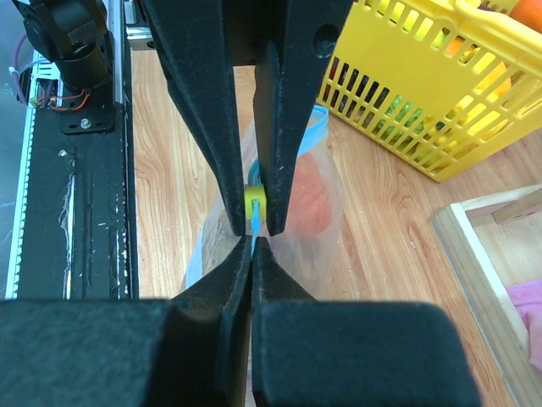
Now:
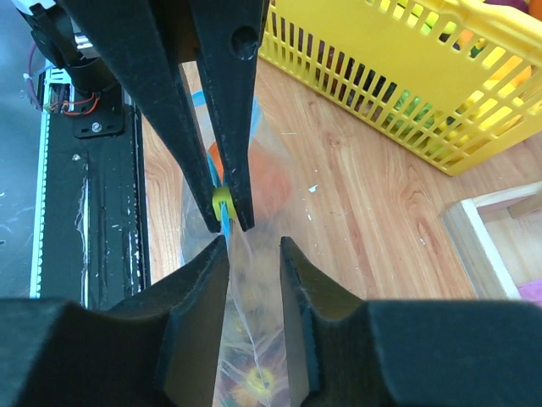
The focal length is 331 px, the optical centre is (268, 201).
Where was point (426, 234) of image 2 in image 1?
[416, 238]
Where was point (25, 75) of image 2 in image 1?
[11, 69]
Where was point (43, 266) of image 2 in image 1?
[22, 265]
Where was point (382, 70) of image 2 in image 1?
[376, 76]
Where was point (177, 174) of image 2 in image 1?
[169, 172]
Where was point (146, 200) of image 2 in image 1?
[135, 199]
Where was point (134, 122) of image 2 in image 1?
[124, 121]
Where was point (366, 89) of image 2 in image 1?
[358, 95]
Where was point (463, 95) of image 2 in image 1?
[453, 100]
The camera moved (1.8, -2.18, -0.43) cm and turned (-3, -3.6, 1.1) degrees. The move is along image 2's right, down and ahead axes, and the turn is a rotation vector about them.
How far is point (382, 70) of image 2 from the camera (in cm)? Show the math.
Same point in image 1: (376, 76)
Lens distortion: small
Corrected for the turn = (376, 76) rotated by (3, 3.6, -1.1) degrees = (399, 50)
Parallax in y = 50 - 70 = -20 px
Pixels from centre = 50 - 201 = -151 px
Depth = (focal length × move down - pixels from centre × move ahead) / parallax = (331 × (-2.18) - (-151) × (-0.43)) / (-20) = (-721.58 - 64.93) / (-20) = -786.51 / (-20) = 39.3 cm
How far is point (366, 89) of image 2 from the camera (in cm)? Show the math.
Same point in image 1: (358, 95)
Lens distortion: small
Corrected for the turn = (358, 95) rotated by (3, 3.6, -1.1) degrees = (380, 71)
Parallax in y = 71 - 89 = -18 px
Pixels from centre = 71 - 201 = -130 px
Depth = (focal length × move down - pixels from centre × move ahead) / parallax = (331 × (-2.18) - (-130) × (-0.43)) / (-18) = (-721.58 - 55.9) / (-18) = -777.48 / (-18) = 43.2 cm
